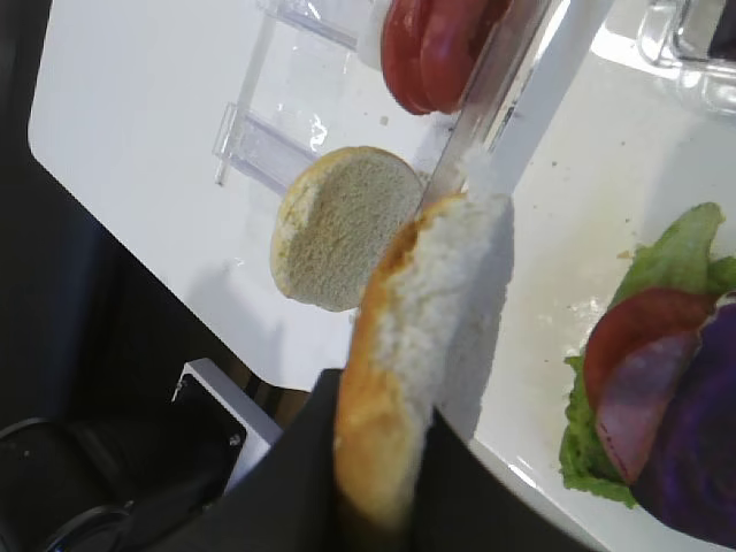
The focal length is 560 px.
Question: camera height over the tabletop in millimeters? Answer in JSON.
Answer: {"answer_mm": 261}

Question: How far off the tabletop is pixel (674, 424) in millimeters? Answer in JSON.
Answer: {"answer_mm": 50}

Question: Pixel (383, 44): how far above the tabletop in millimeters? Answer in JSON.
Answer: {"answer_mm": 58}

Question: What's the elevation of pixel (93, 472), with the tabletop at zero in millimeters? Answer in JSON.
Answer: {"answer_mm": 83}

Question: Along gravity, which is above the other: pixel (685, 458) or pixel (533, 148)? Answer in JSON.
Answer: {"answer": "pixel (685, 458)"}

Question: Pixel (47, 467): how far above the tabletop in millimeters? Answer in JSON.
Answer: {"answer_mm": 103}

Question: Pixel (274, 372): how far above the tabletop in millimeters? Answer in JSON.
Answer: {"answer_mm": 0}

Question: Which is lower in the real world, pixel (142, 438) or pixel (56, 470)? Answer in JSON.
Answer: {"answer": "pixel (142, 438)"}

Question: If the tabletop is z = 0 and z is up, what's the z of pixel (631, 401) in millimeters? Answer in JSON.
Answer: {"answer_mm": 50}

